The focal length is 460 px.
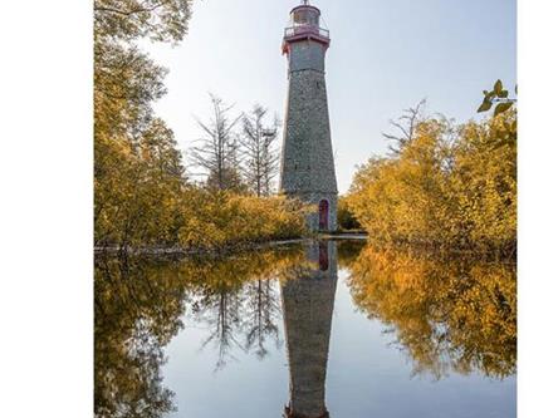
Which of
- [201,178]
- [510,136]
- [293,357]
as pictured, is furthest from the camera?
[201,178]

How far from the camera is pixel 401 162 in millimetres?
10831

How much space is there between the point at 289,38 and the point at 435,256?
1091cm

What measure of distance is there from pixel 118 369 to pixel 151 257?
6.90 metres

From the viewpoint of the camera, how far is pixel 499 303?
4.45m

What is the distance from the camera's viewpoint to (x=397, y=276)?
6484 mm

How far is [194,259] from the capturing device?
30.3 feet

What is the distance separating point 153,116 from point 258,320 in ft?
16.5

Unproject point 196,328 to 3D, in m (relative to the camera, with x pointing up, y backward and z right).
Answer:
(-0.97, -3.79, -0.66)

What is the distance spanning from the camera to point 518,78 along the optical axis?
1428mm

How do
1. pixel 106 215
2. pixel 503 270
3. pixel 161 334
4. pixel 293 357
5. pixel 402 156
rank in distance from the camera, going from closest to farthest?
pixel 293 357 → pixel 161 334 → pixel 503 270 → pixel 106 215 → pixel 402 156

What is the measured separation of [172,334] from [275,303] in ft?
4.19

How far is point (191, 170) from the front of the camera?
14.2 m

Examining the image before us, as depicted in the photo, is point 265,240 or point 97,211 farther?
point 265,240

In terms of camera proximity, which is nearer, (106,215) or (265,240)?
(106,215)

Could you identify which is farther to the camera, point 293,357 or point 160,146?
point 160,146

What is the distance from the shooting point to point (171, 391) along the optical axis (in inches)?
96.2

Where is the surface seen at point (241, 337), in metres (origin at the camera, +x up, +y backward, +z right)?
(-0.97, -3.54, -0.28)

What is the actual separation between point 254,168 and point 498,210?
501 inches

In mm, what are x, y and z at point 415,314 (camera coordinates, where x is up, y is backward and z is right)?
(-927, -4011, 1196)

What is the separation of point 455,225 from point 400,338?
6645mm

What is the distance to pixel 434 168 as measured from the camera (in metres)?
9.56

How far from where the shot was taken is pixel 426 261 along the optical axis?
8.40m
